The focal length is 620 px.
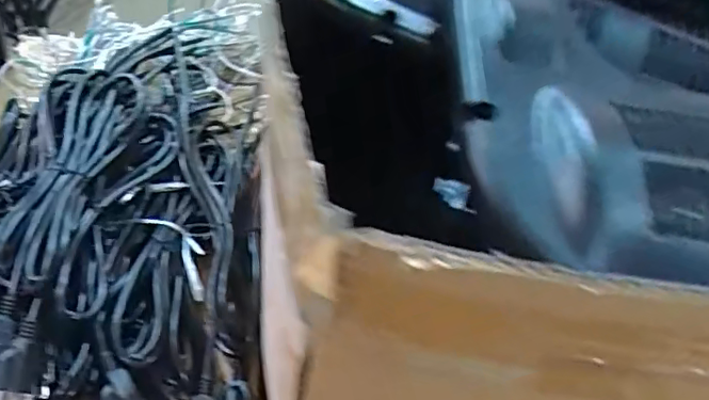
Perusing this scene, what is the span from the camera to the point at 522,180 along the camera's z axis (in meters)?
0.25

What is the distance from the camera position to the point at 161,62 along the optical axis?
0.62m

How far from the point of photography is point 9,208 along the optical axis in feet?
1.50

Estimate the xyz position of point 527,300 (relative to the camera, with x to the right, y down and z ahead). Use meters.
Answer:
(0.055, 0.034, 0.218)

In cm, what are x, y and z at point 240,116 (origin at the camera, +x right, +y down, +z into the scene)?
(-12.0, -8.6, 63.0)

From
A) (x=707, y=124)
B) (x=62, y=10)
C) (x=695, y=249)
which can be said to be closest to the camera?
(x=695, y=249)

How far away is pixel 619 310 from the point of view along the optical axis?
0.711ft

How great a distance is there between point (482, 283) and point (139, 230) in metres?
0.36

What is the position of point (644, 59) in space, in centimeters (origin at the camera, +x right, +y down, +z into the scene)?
(13.0, -6.4, 32.4)

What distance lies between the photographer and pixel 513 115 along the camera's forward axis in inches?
10.32

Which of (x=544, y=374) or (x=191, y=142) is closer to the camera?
(x=544, y=374)

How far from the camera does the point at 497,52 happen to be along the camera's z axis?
0.28m

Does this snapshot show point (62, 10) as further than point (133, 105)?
Yes

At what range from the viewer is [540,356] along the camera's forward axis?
0.798ft

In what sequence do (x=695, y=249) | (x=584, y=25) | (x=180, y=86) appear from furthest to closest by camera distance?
(x=180, y=86) > (x=584, y=25) > (x=695, y=249)

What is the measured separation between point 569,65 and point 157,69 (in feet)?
1.49

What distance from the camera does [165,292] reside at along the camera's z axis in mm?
485

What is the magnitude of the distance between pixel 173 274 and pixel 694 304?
1.233ft

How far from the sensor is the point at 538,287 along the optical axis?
0.21 meters

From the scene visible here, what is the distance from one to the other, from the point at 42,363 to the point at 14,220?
0.424 ft

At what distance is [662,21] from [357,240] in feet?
0.74

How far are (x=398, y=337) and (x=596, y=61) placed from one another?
151mm

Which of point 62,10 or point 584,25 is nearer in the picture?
point 584,25
